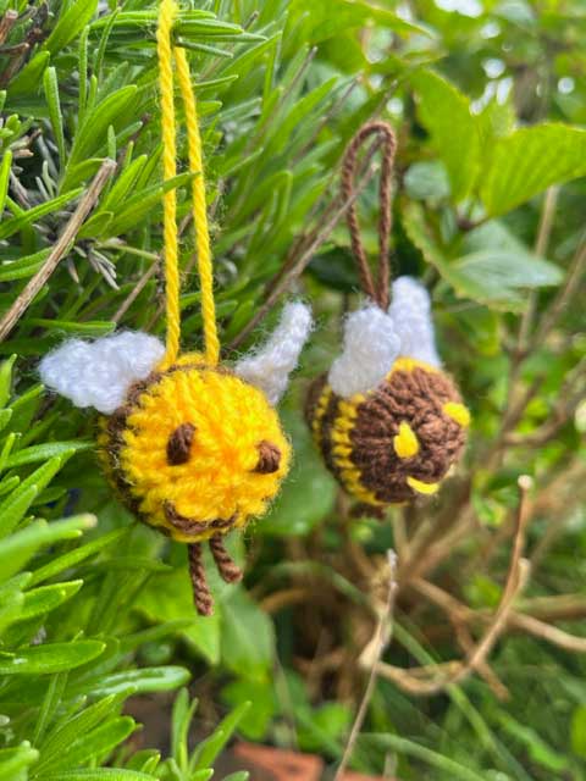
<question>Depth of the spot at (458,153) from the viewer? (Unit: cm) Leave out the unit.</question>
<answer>36.6</answer>
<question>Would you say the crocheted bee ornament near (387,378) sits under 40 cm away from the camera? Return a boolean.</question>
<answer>true</answer>
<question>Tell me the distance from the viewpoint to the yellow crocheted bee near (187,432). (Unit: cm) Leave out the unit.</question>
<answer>25.5</answer>
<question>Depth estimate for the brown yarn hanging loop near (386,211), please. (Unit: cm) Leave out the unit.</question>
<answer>31.8</answer>
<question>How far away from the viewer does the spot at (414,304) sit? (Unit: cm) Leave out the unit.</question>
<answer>31.8</answer>
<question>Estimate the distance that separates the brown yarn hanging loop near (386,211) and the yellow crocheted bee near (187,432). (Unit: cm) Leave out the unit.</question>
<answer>9.9</answer>
